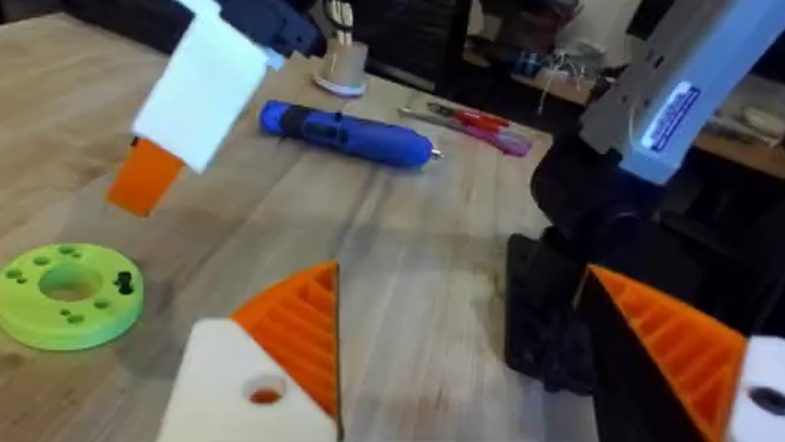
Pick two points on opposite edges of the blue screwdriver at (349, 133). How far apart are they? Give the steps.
Actual size ≈ 4.5 cm
Opposite edges: (345, 153), (354, 116)
Size in the image = √((354 - 345)² + (153 - 116)²) = 38 px
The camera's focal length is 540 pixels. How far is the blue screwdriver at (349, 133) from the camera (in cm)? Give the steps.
Distance = focal length · actual size / size in the image = 540 · 4.5 / 38 = 63.9 cm
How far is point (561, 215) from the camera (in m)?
0.41
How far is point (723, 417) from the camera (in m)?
0.11
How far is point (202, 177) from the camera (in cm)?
53.7
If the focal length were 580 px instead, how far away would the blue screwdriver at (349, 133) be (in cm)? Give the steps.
Distance = focal length · actual size / size in the image = 580 · 4.5 / 38 = 68.7 cm
